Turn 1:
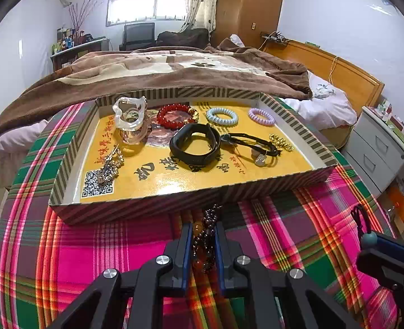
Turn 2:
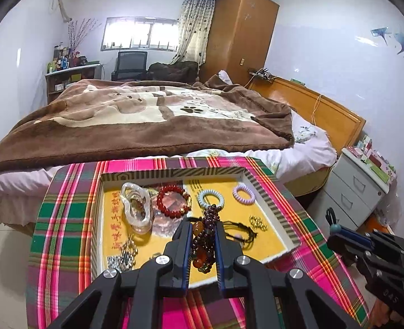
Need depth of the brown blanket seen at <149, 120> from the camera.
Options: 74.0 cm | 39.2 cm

74.0 cm

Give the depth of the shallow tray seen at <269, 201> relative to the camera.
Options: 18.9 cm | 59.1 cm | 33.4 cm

33.4 cm

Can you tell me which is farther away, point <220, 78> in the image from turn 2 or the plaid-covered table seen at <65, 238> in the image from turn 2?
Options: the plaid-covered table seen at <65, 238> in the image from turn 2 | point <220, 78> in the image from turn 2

point <220, 78> in the image from turn 2

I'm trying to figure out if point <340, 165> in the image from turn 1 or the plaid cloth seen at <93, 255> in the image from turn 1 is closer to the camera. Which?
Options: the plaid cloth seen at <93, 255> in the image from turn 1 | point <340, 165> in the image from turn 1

the plaid cloth seen at <93, 255> in the image from turn 1

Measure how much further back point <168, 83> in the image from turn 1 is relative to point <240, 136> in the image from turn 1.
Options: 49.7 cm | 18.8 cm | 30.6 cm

30.6 cm

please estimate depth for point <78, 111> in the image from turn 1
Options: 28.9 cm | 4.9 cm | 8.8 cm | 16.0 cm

28.9 cm

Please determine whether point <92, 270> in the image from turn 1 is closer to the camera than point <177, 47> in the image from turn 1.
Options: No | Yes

Yes

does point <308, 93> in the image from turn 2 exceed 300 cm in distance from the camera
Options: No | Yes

No

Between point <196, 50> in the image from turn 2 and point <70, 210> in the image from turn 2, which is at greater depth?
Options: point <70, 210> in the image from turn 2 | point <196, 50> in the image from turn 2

point <196, 50> in the image from turn 2

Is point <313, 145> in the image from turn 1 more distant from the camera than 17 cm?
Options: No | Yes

Yes

